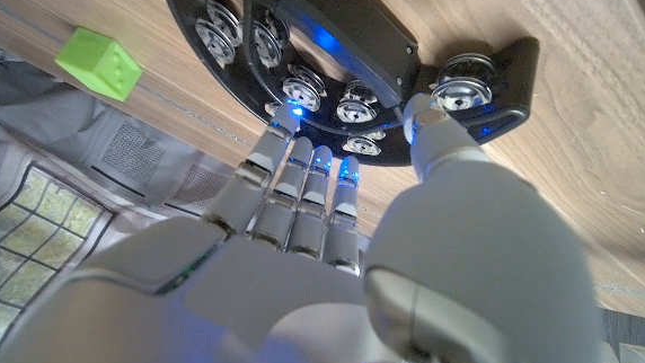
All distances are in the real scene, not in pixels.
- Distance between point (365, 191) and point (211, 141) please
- 36.6 cm
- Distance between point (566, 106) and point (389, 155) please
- 13.1 cm
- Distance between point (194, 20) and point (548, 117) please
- 27.0 cm
